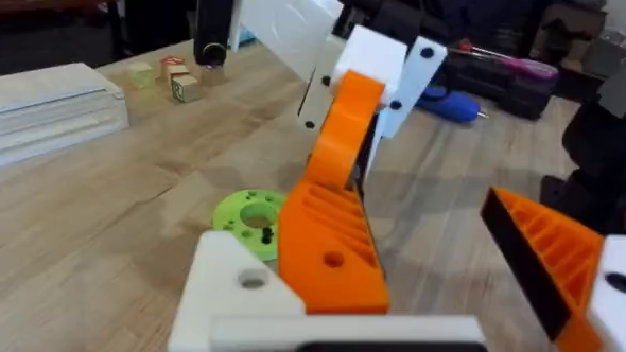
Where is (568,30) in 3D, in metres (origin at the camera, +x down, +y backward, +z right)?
(-0.616, -1.664, 1.078)

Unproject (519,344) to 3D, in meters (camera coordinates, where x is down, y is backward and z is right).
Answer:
(0.143, -0.331, 0.176)

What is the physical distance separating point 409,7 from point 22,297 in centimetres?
34.9

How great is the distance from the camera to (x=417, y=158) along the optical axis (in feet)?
1.820

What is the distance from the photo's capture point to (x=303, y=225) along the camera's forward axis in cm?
12.5

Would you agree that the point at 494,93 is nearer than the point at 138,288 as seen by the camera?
No

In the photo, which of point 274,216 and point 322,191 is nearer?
point 322,191

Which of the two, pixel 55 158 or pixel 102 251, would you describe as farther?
pixel 55 158

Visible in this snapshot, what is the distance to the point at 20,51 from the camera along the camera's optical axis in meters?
2.685

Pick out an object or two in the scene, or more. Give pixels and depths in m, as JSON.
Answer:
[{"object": "bright green disc", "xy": [249, 212], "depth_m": 0.397}]

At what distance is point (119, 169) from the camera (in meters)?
0.439

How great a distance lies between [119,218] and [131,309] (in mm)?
109

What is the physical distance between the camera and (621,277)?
0.117 metres

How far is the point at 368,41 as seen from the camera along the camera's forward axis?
8.04 inches

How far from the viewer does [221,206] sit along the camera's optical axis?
1.270ft

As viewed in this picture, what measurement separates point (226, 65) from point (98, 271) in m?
0.499

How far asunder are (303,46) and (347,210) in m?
0.166

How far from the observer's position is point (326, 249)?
115 millimetres
